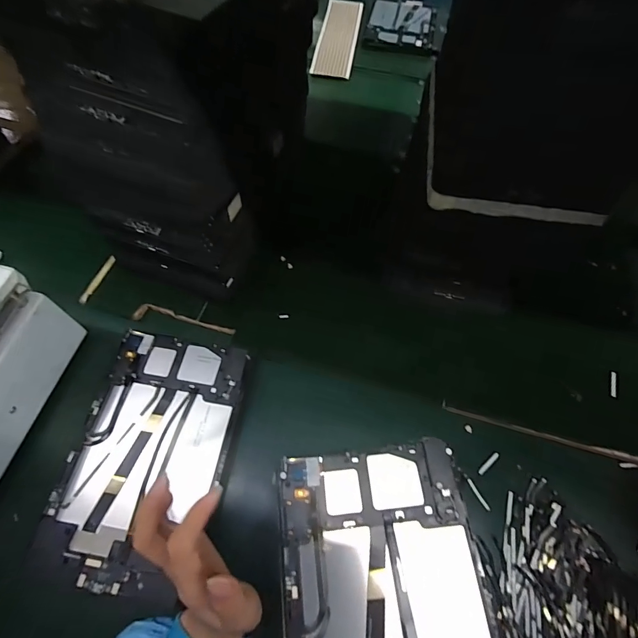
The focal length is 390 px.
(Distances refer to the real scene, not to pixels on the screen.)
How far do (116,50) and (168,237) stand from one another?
0.539 ft

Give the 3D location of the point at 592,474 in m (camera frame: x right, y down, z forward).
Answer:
(0.288, 0.164, 0.408)

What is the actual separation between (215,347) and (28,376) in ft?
0.610

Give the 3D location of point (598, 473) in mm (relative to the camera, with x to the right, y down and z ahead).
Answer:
(294, 162, 408)

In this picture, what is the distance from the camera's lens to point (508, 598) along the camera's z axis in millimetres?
354

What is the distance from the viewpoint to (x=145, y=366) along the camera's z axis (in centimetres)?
43.3

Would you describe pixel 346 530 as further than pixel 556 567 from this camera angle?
No

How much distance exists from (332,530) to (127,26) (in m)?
0.384

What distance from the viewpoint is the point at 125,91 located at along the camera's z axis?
27.3 centimetres

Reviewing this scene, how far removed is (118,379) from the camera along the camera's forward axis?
0.425 metres

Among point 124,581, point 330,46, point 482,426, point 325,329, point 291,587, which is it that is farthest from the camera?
point 330,46

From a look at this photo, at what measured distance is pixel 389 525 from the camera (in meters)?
0.311

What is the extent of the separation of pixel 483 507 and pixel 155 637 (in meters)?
0.316

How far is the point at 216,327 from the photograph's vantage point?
0.473 meters

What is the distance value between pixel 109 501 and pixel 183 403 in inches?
4.37

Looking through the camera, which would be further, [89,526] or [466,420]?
[466,420]

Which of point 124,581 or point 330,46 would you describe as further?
point 330,46

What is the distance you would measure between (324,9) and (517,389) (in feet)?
3.293

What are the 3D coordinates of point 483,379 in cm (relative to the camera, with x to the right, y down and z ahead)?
(19.7, 7.2, 46.4)

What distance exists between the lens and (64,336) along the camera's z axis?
42.6 cm

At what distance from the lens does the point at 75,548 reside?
349 mm

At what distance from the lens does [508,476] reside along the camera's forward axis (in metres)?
0.405

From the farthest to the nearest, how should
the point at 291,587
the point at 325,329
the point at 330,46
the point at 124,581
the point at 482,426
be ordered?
the point at 330,46 → the point at 325,329 → the point at 482,426 → the point at 124,581 → the point at 291,587
